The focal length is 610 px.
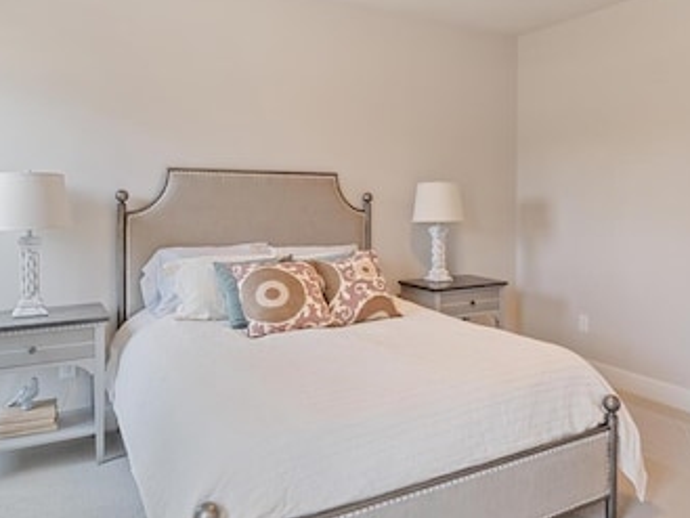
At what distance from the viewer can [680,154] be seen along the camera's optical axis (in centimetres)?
360

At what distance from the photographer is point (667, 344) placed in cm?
379

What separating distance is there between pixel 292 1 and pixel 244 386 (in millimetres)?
2783

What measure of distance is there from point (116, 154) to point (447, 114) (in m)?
2.39

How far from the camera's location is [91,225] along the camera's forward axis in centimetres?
355

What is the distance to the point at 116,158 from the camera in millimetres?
3575

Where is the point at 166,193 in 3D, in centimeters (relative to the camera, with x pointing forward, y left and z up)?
(366, 101, 39)

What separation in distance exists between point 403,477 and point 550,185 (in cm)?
328

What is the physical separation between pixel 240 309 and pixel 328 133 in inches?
64.1

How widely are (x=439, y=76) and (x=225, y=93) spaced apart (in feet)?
5.54

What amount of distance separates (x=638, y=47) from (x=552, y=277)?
1831mm

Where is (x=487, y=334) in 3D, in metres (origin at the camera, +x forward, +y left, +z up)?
(2.79, -0.67, -0.34)

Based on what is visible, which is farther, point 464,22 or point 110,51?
point 464,22

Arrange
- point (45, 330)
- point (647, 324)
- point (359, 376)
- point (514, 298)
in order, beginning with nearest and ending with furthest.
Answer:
point (359, 376) → point (45, 330) → point (647, 324) → point (514, 298)

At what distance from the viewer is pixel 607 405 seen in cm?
239

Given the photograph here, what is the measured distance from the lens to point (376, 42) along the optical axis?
168 inches

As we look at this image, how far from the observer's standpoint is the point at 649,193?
12.5ft

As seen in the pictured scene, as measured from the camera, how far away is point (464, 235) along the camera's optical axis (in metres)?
4.79

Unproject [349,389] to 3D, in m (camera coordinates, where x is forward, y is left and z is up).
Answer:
(2.12, -0.03, -0.43)

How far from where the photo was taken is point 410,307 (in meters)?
3.53

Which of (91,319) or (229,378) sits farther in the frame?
(91,319)

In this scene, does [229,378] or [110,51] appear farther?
[110,51]

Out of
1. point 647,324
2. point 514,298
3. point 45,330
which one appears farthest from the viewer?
point 514,298
